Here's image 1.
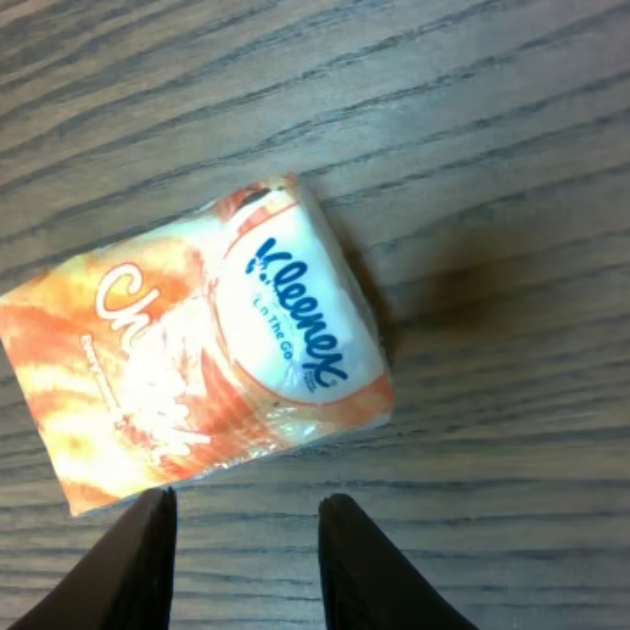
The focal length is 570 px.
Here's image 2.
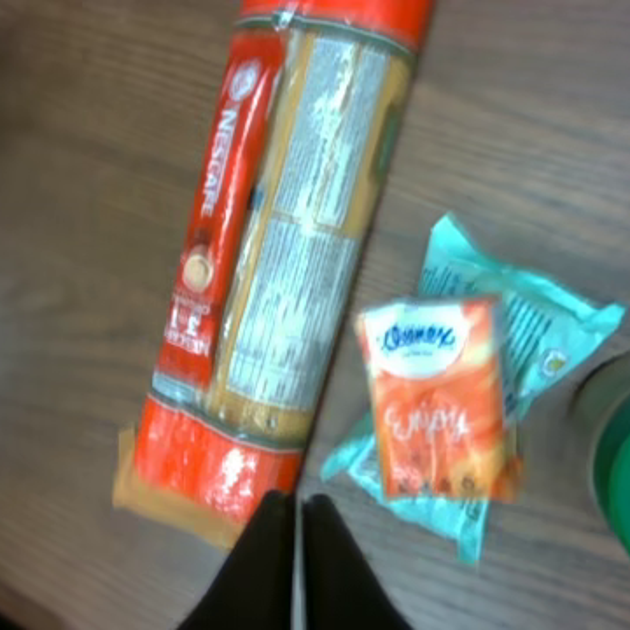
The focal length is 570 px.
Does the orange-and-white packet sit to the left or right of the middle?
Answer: right
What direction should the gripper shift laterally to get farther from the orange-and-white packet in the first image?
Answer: right
